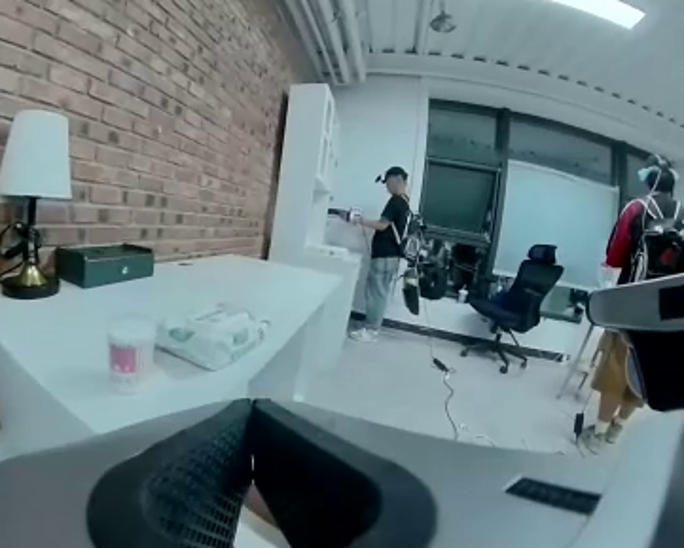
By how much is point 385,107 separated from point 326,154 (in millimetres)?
1509

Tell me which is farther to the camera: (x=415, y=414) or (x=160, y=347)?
(x=415, y=414)

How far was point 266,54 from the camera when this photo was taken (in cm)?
156.9

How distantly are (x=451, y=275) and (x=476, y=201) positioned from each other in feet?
3.318

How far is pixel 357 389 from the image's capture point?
1.963 meters

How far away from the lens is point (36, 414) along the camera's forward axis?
10.20 inches

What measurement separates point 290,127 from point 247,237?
3.034 feet

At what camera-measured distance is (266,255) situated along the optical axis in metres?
2.247

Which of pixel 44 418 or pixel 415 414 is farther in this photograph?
pixel 415 414

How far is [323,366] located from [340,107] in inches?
116.08

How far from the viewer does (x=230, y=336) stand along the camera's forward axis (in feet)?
1.316

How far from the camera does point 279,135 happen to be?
6.839ft

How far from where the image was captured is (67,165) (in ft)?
1.341

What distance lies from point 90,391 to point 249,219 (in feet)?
5.507

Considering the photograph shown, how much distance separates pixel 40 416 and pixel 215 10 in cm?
164.0

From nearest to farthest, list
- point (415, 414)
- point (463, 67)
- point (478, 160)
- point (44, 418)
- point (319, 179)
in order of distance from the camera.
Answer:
point (44, 418) → point (415, 414) → point (319, 179) → point (463, 67) → point (478, 160)

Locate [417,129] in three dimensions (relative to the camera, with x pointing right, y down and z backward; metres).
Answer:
(0.956, -1.664, -3.265)

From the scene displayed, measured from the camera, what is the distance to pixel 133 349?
254mm

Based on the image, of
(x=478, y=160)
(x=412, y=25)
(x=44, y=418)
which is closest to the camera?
(x=44, y=418)

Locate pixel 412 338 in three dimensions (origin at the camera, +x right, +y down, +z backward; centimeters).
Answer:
(81.4, 73.1, -336.9)

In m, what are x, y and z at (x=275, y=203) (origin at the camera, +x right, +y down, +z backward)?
(-0.528, -0.582, -2.271)

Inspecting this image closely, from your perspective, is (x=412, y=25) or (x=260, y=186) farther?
(x=412, y=25)

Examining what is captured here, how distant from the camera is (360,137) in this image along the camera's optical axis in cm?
329.3
